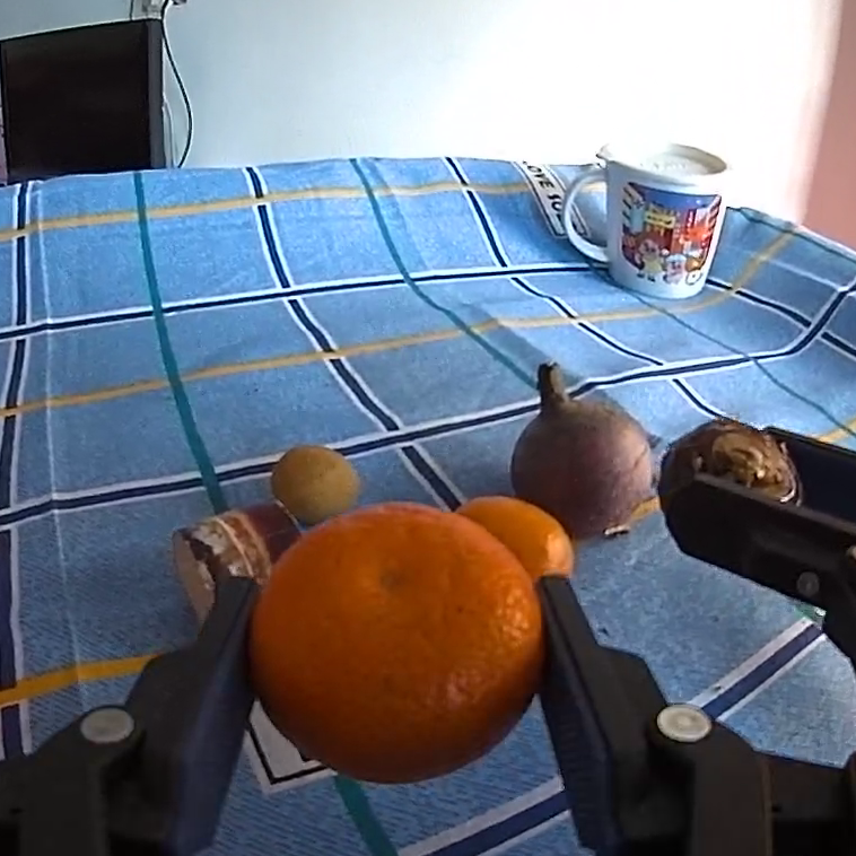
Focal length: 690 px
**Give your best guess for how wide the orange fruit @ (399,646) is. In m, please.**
roughly 0.044 meters

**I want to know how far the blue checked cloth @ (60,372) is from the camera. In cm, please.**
Approximately 30.6 centimeters.

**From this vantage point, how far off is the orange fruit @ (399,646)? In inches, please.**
Around 3.6 inches.

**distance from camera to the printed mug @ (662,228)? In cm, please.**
Somewhere near 42.4 centimeters.

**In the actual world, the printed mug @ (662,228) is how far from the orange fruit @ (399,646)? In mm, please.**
Roughly 409 millimeters in a straight line.

